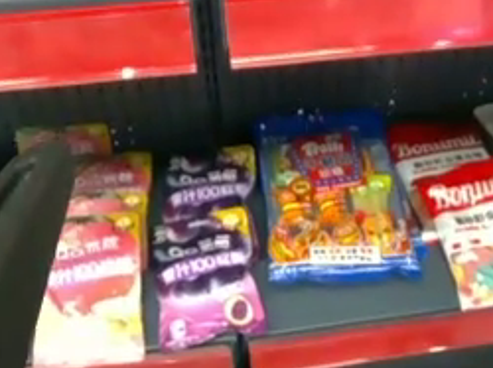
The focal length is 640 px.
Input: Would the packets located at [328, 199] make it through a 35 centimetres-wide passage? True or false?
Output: true
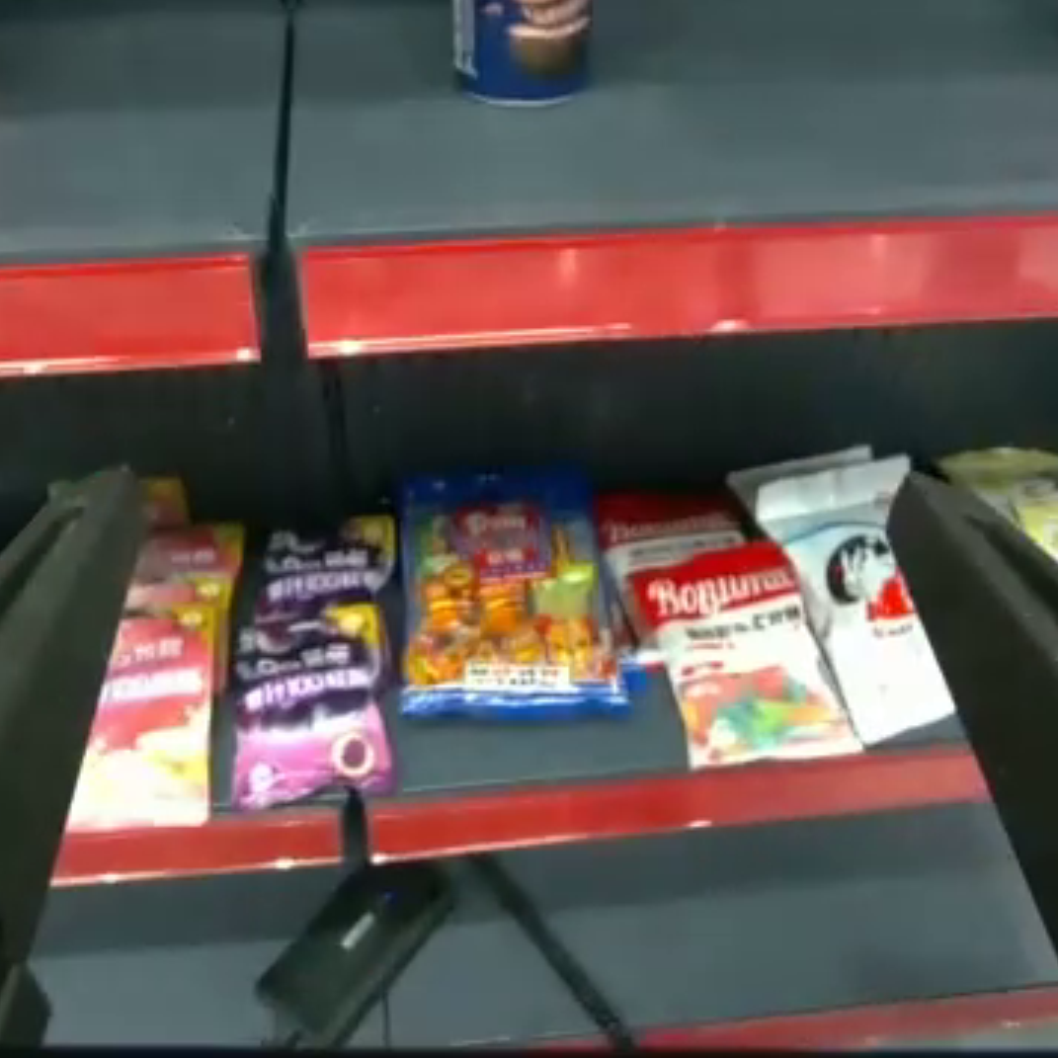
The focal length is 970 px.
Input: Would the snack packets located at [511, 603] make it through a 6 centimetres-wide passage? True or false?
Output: false
